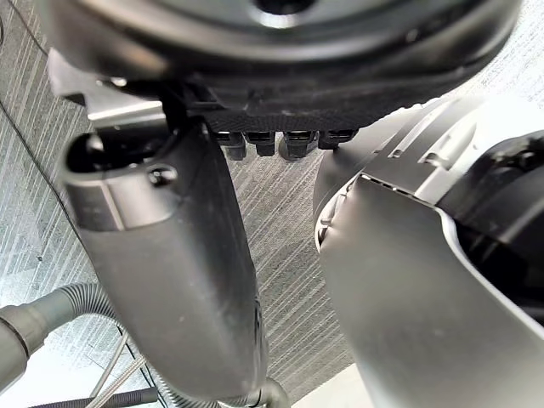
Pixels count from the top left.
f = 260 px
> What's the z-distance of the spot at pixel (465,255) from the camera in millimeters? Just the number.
81
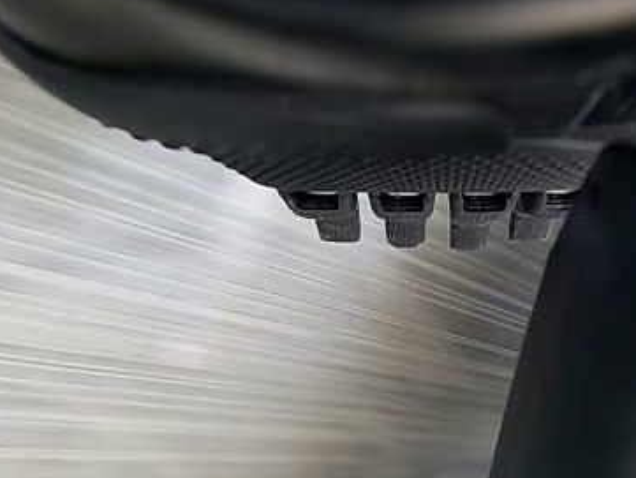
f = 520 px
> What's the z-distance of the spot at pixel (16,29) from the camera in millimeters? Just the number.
59
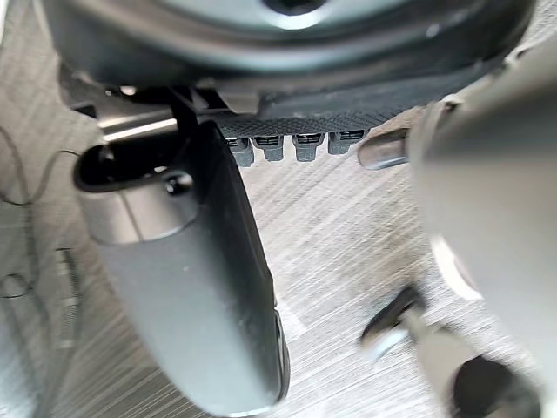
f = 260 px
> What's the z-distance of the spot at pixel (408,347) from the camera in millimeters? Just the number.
662
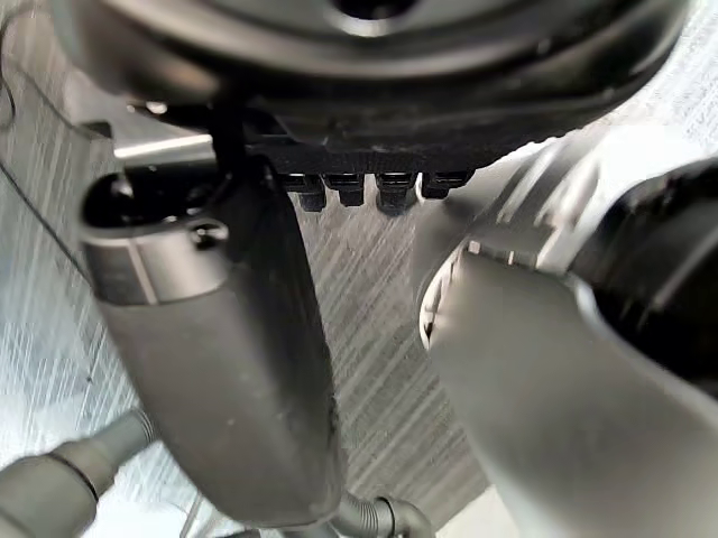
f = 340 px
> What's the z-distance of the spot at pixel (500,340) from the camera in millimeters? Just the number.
125
